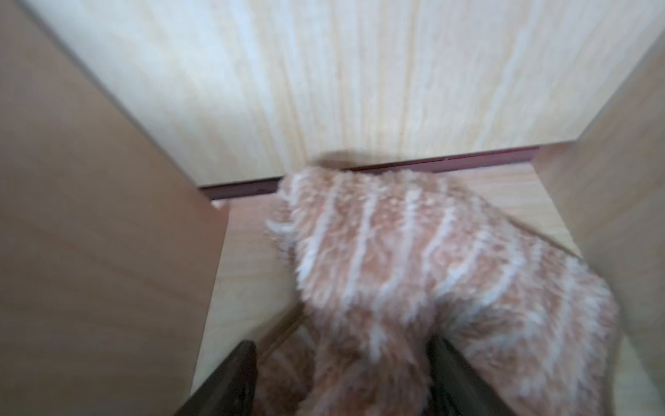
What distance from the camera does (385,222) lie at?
9.0 centimetres

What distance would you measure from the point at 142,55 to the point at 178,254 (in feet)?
0.235

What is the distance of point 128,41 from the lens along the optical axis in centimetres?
7.5

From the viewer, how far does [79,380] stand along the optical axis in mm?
75

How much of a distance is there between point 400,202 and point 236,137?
0.069 metres

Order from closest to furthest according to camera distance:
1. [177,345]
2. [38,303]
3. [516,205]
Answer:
[38,303] < [177,345] < [516,205]

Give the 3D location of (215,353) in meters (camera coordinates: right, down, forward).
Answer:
(-0.053, 0.062, 0.119)

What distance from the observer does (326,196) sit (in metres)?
0.095

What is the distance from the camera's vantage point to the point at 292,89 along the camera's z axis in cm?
9.0

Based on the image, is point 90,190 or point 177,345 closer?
point 90,190

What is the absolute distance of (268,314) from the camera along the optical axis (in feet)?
0.408

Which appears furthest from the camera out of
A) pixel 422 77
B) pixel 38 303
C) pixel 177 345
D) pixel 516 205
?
pixel 516 205

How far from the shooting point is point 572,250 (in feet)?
0.396

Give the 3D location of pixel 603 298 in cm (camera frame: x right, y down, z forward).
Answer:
(10.8, 3.4, 9.9)

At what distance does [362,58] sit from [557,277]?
0.349 ft

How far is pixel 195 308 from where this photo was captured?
4.80 inches

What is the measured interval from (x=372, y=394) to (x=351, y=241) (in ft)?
0.134

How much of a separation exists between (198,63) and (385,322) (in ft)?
0.309

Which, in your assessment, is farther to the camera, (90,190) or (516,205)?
(516,205)

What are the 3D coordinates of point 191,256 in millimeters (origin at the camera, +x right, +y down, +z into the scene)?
(-66, 21, 122)

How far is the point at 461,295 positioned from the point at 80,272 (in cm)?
11.7

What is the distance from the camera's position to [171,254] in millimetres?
111

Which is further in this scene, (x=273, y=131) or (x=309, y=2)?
(x=273, y=131)
